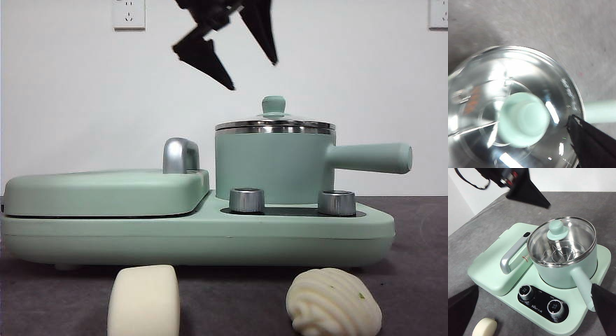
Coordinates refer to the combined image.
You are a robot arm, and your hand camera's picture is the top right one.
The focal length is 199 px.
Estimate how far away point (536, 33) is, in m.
0.402
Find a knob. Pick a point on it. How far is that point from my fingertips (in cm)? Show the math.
Where the fingertips would meet: at (509, 122), depth ≈ 12.3 cm
Knob: at (523, 119), depth ≈ 16.5 cm
Ahead = object depth - fingertip depth = 16.5 - 12.3 = 4.2 cm
Right of the fingertips ≈ 1.2 cm
Down from the fingertips ≈ 0.8 cm
Distance = √(ahead² + right² + down²) = √(4.2² + 1.2² + 0.8²) = 4.4 cm
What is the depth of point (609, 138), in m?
0.090
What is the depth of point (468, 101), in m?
0.213
